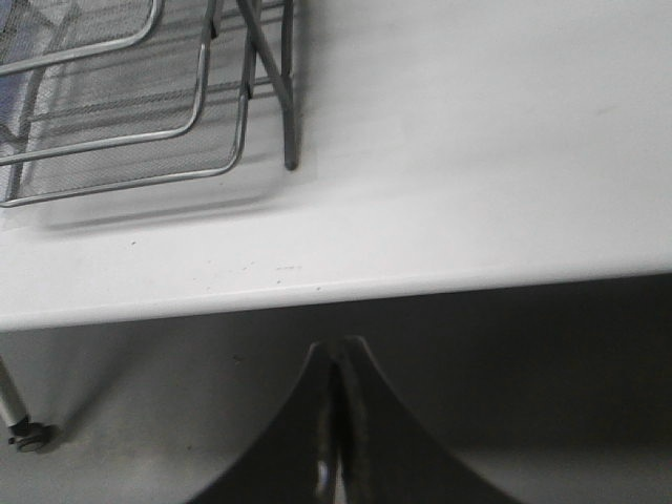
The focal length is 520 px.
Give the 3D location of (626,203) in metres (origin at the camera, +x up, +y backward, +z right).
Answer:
(0.025, -0.349, 0.196)

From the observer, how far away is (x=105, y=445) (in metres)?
1.24

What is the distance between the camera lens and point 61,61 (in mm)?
318

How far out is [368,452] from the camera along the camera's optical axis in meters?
0.07

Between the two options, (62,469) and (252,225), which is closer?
(252,225)

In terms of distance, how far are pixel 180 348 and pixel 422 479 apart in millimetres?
1321

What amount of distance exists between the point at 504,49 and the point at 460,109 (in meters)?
0.07

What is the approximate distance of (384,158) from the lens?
0.42 metres

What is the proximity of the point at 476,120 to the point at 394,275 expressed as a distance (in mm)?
144

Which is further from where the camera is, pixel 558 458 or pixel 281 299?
pixel 558 458

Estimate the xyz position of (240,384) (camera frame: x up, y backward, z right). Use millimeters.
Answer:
(-340, -1218, -215)

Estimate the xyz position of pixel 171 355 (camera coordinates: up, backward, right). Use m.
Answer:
(-0.289, -1.299, -0.403)

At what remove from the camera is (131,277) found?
1.416 ft

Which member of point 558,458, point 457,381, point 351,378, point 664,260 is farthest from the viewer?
point 457,381

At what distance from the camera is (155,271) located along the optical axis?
0.43 metres

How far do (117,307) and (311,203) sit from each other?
17.9 centimetres

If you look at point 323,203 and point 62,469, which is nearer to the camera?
point 323,203

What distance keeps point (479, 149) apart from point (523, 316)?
29.46 inches

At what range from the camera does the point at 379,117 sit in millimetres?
437

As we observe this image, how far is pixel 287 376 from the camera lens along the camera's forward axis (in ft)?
3.91

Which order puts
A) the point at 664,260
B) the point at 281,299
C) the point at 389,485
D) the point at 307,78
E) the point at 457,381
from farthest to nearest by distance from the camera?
the point at 457,381, the point at 307,78, the point at 281,299, the point at 664,260, the point at 389,485

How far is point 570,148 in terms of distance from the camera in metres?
0.38

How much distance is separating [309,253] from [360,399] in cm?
31.2
